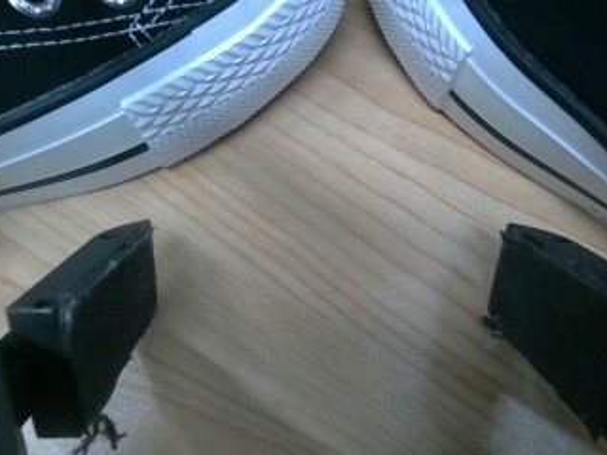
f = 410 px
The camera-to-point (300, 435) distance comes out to 0.089 metres.
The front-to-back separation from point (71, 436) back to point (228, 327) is 0.039 metres.
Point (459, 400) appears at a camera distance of 0.094 metres.
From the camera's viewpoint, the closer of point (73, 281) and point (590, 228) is point (73, 281).
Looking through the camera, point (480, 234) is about 0.114 metres away.
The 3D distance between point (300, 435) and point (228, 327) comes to 0.029 metres.
